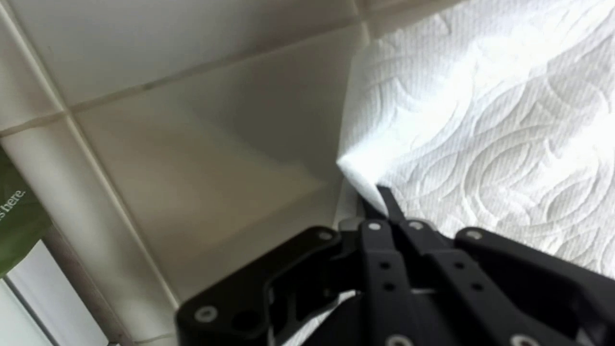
Question: So how far away from us is the white embossed paper towel at <510, 159> in this picture in mm? Answer in a sentence.
Answer: It's 153mm away.

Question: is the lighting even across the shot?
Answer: no, there are bright patches and reflections along with darker shadowy areas.

Question: distance between the spot at pixel <128, 160> and the spot at pixel <68, 14> in mm? Answer in a sentence.
Answer: I get 71mm.

Question: Estimate, in the real 3D scene, the distance from the white embossed paper towel at <510, 159> to the spot at pixel <442, 134>. Measure in mm. Tell me briefly.
Answer: About 31mm.

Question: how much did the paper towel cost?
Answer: can't tell from the photo

Question: Looking at this photo, would you say the spot at pixel <18, 146> is nearer to the camera than the spot at pixel <346, 319>?
Answer: no

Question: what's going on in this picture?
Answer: a black gripper is at the corner of a white embossed paper towel on a tiled surface, with part of something green with white lettering at the left edge.

